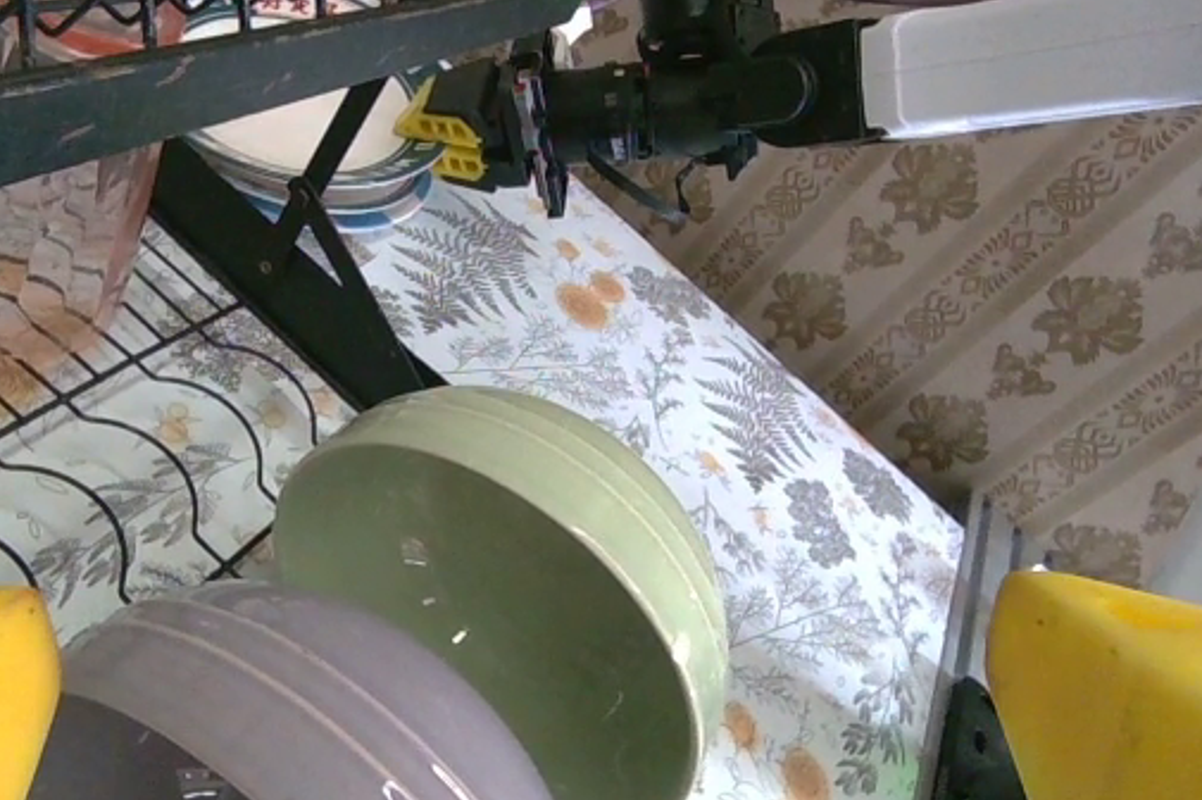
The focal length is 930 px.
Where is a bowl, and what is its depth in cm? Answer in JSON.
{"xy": [493, 560], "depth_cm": 32.2}
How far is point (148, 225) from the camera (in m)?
0.463
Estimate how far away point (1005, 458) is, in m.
0.700
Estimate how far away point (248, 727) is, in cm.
16.9
